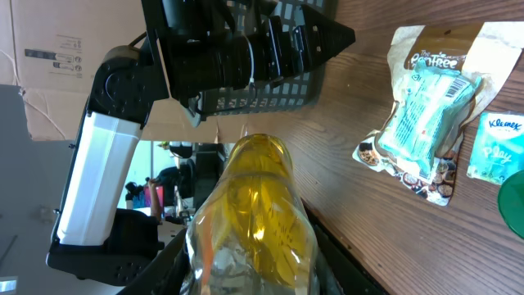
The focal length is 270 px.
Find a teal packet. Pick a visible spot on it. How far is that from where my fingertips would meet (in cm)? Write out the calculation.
Where the fingertips would meet: pixel (259, 243), depth: about 9.5 cm
Teal packet: pixel (497, 159), depth: about 27.9 cm
Forward = object depth - fingertip depth = 27.9 - 9.5 = 18.4 cm
Right of the fingertips: about 25.3 cm
Down from the fingertips: about -2.1 cm
Distance = sqrt(forward^2 + right^2 + down^2) = sqrt(18.4^2 + 25.3^2 + (-2.1)^2) = 31.4 cm
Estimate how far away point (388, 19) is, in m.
0.435
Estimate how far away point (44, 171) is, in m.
3.466
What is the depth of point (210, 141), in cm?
98.5
